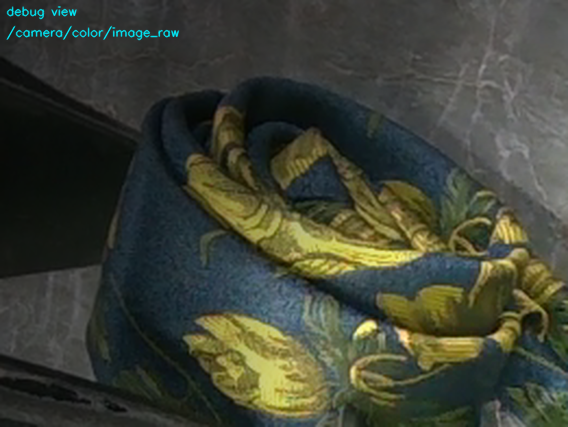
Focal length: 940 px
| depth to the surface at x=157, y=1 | 24cm. |
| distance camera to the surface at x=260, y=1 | 22cm. |
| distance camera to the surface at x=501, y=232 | 15cm. |
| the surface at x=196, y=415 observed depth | 15cm. |
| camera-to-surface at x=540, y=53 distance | 17cm. |
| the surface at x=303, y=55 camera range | 21cm. |
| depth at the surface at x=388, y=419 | 14cm. |
